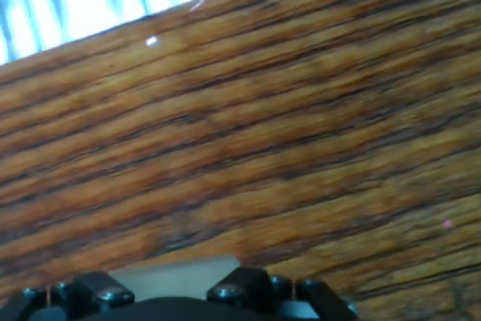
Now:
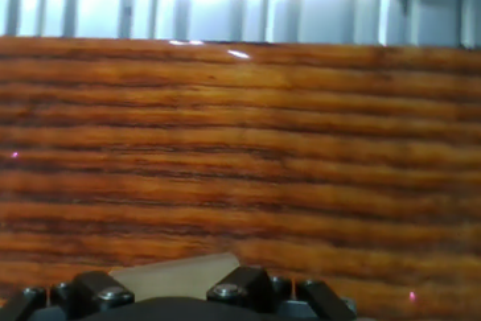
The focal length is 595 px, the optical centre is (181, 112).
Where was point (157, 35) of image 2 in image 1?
[44, 47]
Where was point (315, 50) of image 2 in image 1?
[198, 6]
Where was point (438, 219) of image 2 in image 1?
[373, 118]
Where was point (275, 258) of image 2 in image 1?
[235, 213]
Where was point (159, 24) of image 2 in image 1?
[43, 37]
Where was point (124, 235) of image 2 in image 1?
[81, 248]
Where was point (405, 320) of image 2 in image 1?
[379, 225]
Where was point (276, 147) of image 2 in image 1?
[196, 108]
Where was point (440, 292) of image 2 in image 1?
[403, 185]
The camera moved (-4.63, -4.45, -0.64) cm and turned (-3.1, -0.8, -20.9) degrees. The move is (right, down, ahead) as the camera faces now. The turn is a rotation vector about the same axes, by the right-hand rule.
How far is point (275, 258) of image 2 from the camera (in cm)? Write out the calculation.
Match in image 1: (235, 213)
Lens distortion: small
With the camera's turn undone = (235, 213) rotated by (3.1, 0.8, 20.9) degrees = (209, 195)
Parallax in x = 209 - 275 = -66 px
Pixels from centre = 209 - 181 = 28 px
Depth = (focal length * move right - pixels from centre * move ahead) / parallax = (595 * (-4.63) - 28 * (-0.64)) / (-66) = (-2754.85 - (-17.92)) / (-66) = -2736.93 / (-66) = 41.5 cm
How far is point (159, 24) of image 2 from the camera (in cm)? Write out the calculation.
Match in image 1: (43, 37)
Lens distortion: small
With the camera's turn undone = (43, 37) rotated by (3.1, 0.8, 20.9) degrees = (92, -38)
Parallax in x = 92 - 159 = -67 px
Pixels from centre = 92 - 181 = -89 px
Depth = (focal length * move right - pixels from centre * move ahead) / parallax = (595 * (-4.63) - (-89) * (-0.64)) / (-67) = (-2754.85 - 56.96) / (-67) = -2811.81 / (-67) = 42.0 cm
